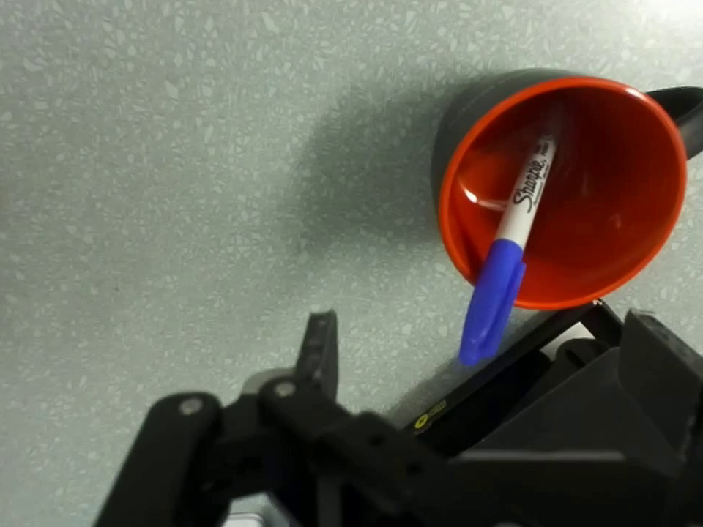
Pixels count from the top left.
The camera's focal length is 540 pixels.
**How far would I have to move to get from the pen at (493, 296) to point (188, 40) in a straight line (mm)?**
About 183 millimetres.

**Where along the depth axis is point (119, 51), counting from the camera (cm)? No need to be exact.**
About 26 centimetres.

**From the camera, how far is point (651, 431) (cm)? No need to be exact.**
About 23 centimetres.

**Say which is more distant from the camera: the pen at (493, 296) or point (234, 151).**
Point (234, 151).

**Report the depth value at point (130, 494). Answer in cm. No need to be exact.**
About 9 centimetres.

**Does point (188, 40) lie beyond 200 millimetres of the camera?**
Yes.

